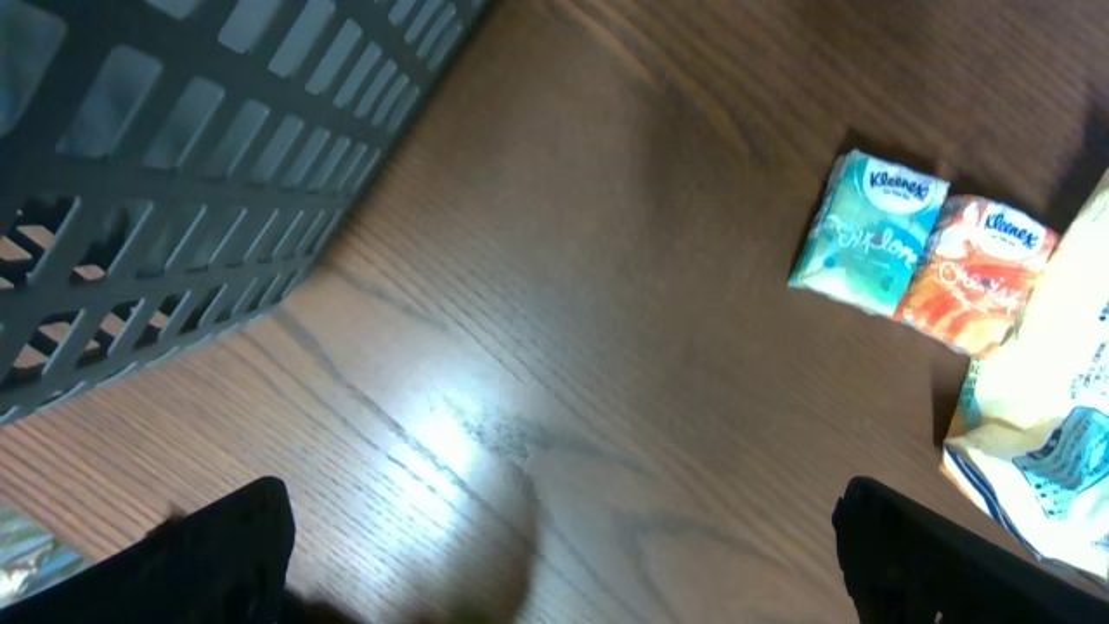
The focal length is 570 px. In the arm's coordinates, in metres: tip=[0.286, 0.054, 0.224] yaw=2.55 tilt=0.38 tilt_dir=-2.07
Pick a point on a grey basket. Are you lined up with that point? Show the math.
Grey basket: at (205, 115)
Where the gripper would land: (571, 340)
Gap right in the picture ≈ -0.099 m
Gap up in the picture ≈ 0.083 m
Picture right, in the arm's axes = (cos(yaw), sin(yaw)) = (cos(2.55), sin(2.55)) = (-0.830, 0.558)
Picture up, in the arm's axes = (-sin(yaw), cos(yaw)) = (-0.558, -0.830)
Move = gap right × picture right + gap up × picture up = -0.099 × (-0.830, 0.558) + 0.083 × (-0.558, -0.830) = (0.036, -0.124) m
Target = tip + move = (0.286, 0.054) + (0.036, -0.124) = (0.322, -0.070) m
Distance to move = √(0.036² + (-0.124)²) = 0.129 m
Lined up (within 0.02 m)? 0.129 ≥ 0.02, so no
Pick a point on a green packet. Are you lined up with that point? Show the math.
Green packet: at (884, 200)
Where the gripper would land: (571, 340)
Gap right in the picture ≈ 0.157 m
Gap up in the picture ≈ 0.078 m
Picture right, in the arm's axes = (cos(yaw), sin(yaw)) = (cos(2.55), sin(2.55)) = (-0.830, 0.558)
Picture up, in the arm's axes = (-sin(yaw), cos(yaw)) = (-0.558, -0.830)
Move = gap right × picture right + gap up × picture up = 0.157 × (-0.830, 0.558) + 0.078 × (-0.558, -0.830) = (-0.174, 0.023) m
Target = tip + move = (0.286, 0.054) + (-0.174, 0.023) = (0.112, 0.077) m
Distance to move = √((-0.174)² + 0.023²) = 0.176 m
Lined up (within 0.02 m)? 0.176 ≥ 0.02, so no
